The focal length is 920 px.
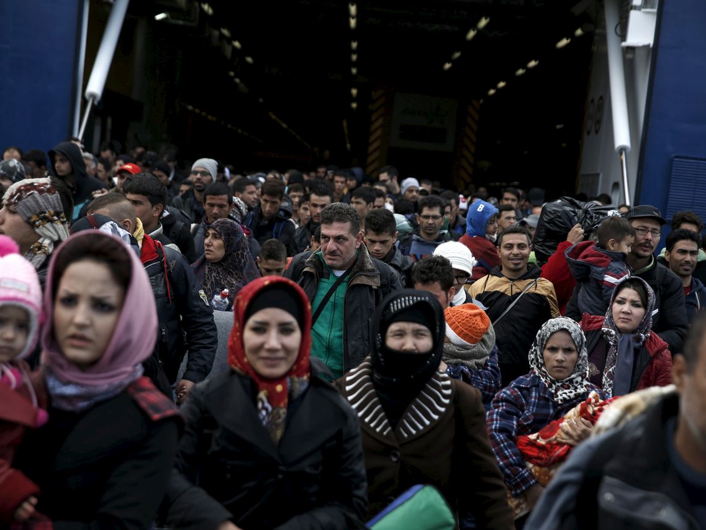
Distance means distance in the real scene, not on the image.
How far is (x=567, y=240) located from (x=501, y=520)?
449cm

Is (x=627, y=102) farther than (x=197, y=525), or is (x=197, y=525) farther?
(x=627, y=102)

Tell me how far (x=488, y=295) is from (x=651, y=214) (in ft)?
5.18

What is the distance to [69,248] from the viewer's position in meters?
2.85

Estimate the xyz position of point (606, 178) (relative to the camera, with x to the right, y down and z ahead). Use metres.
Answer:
(4.76, -1.63, 17.45)

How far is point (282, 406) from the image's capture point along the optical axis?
3.25m

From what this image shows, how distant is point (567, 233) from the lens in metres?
8.43

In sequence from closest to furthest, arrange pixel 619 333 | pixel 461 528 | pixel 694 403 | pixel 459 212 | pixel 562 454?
pixel 694 403 < pixel 461 528 < pixel 562 454 < pixel 619 333 < pixel 459 212

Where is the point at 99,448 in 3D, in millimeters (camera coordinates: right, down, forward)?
(-742, 536, 2698)

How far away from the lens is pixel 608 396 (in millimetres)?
5790

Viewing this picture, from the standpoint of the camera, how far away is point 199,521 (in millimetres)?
3025

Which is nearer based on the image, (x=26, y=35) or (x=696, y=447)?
(x=696, y=447)

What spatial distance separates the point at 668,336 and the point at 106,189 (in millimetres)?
5810

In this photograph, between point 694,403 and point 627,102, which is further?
point 627,102

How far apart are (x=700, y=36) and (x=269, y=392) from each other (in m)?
13.1

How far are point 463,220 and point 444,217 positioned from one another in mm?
3286

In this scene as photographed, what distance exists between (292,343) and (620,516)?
4.53 feet

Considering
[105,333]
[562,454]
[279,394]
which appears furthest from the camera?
[562,454]

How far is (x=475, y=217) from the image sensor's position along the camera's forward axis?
9.75 m

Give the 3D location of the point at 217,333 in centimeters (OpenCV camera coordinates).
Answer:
(-80, 40, 544)

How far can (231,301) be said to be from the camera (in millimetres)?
7118

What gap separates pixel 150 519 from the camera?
283 cm

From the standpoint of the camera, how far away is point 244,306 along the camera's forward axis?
11.0 ft
